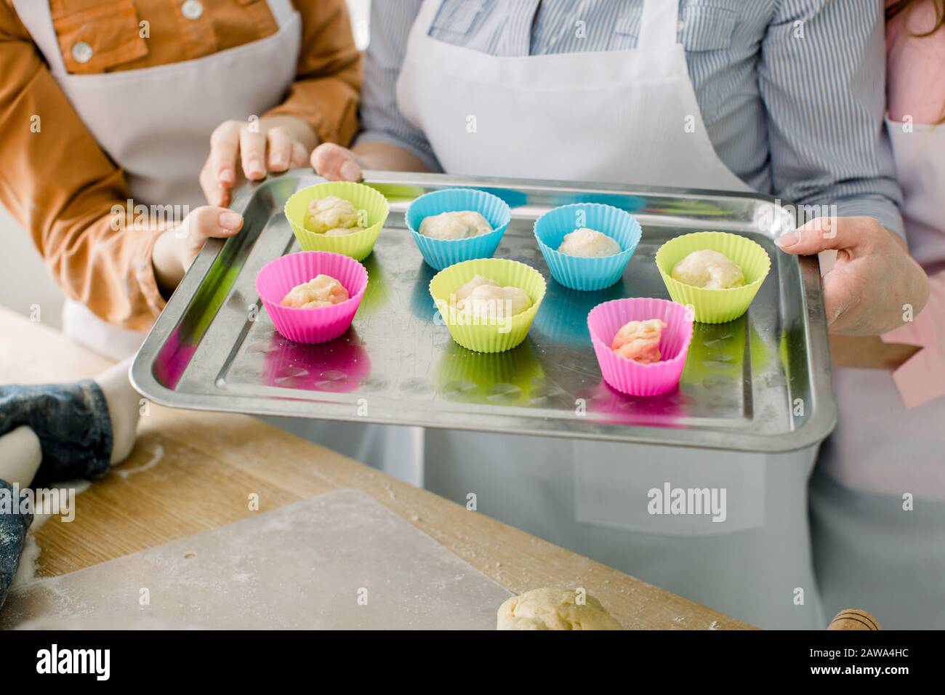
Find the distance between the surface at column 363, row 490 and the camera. Around 95.5 centimeters
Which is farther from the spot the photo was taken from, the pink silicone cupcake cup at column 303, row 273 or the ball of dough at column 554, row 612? The pink silicone cupcake cup
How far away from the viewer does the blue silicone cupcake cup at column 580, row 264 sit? Around 93.0 centimeters
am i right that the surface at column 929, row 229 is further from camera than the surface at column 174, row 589 Yes
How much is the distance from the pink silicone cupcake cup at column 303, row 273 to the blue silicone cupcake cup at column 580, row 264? Around 18.8 centimeters
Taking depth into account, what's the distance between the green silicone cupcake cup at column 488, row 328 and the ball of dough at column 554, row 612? Around 18.5 centimeters
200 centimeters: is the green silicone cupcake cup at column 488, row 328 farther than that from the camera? No
